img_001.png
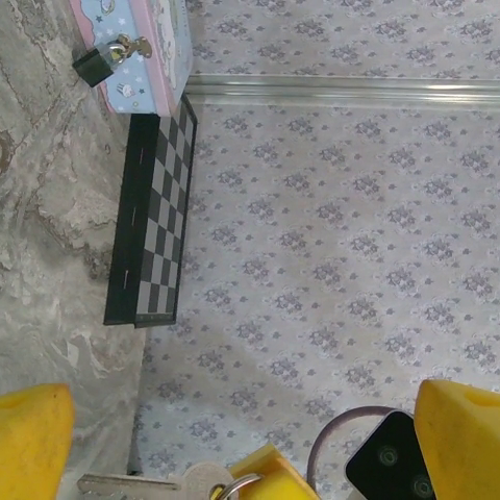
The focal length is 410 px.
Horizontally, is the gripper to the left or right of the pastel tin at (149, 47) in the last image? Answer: Right.
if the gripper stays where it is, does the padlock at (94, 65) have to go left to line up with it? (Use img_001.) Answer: Nope.
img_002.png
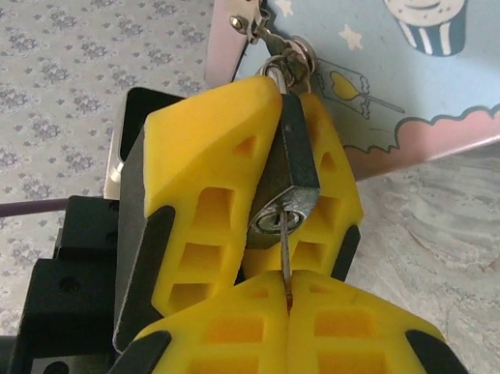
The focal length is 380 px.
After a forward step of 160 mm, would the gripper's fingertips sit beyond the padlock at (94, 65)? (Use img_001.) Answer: Nope.
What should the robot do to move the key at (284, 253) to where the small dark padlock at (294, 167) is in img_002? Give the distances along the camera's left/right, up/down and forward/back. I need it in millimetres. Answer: Right: 2 mm, up: 20 mm, back: 5 mm.
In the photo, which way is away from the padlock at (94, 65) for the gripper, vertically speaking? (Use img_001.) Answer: Down.
